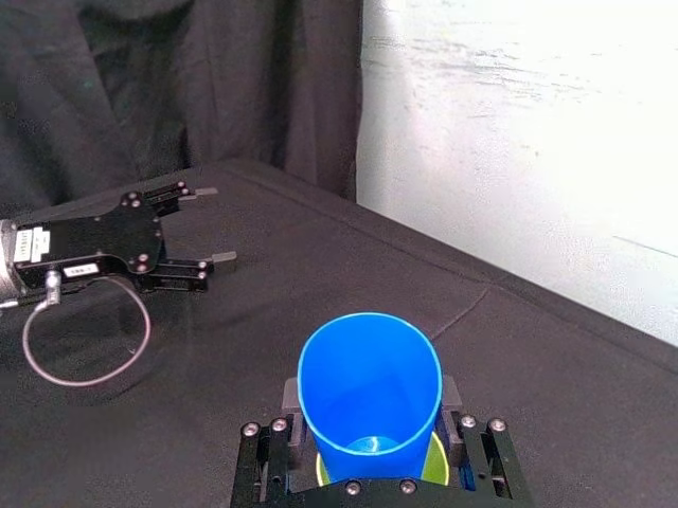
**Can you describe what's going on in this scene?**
A robot's gripper holds a blue cup, with something yellow-green just beneath it, above a surface covered in dark cloth. Another black two-fingered gripper with a looping cable reaches in from the left. Behind them are a dark curtain and a scuffed white wall or panel.

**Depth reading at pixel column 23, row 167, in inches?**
24.6 inches

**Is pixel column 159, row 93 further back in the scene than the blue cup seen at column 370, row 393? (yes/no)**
Yes

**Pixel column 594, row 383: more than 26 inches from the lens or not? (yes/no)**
No

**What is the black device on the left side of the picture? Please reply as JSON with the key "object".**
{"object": "robot gripper"}

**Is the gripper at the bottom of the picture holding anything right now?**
Yes, it has a blue cup between its fingers.

